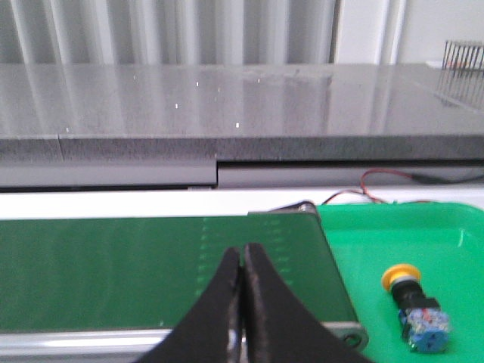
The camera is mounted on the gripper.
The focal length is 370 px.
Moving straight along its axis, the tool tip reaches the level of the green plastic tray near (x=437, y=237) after 32.3cm.
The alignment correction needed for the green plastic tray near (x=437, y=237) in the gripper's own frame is 24.7cm to the right and 17.5cm down.
